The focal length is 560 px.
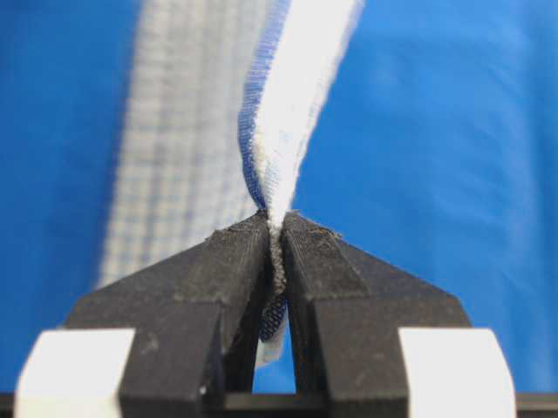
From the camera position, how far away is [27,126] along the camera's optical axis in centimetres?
41.2

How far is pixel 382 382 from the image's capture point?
70 mm

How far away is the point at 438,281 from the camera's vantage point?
32.5 centimetres

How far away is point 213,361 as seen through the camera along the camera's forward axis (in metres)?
0.08

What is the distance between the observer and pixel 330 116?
38.6 cm

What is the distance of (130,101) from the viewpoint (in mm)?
411

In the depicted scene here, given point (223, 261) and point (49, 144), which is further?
point (49, 144)

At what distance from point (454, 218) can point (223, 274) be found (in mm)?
265

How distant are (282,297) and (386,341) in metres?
0.07

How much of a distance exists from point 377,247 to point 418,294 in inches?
9.79

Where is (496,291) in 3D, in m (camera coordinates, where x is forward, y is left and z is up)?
(0.319, -0.131, -0.050)

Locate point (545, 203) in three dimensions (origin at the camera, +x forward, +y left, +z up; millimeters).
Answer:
(338, -169, 1)

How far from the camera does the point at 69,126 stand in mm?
408

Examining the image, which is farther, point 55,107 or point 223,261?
point 55,107

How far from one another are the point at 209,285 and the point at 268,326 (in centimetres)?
5.1

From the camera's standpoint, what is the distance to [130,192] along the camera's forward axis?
378 mm

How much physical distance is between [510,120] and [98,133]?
0.937 ft

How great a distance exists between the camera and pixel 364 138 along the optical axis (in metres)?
0.37

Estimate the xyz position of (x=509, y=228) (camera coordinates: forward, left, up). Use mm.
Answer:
(334, -145, -14)

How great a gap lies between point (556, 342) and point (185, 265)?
0.880 feet
